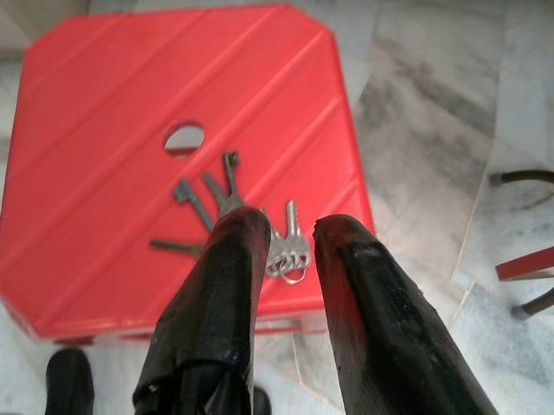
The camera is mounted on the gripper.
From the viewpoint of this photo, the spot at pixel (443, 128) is 0.783 meters away.
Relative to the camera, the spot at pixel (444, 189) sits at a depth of 0.734 meters.
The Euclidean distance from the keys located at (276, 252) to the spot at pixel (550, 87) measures 0.937 meters.
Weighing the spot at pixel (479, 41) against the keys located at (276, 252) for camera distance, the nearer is the keys located at (276, 252).
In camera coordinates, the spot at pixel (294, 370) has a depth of 0.612 meters.
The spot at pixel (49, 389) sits 0.578 meters from the camera.
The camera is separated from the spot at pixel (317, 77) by 0.290 meters.
